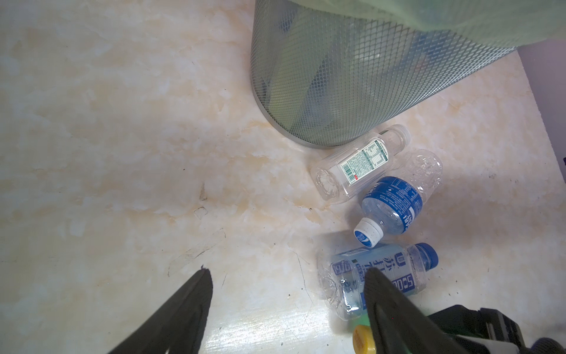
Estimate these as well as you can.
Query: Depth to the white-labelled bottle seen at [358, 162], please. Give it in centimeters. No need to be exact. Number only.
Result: 25
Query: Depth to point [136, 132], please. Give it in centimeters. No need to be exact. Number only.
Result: 24
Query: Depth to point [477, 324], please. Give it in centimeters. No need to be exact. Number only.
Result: 20
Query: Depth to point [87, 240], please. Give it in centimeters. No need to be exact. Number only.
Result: 20
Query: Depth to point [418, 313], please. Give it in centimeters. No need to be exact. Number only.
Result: 7
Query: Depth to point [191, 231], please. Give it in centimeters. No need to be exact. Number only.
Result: 23
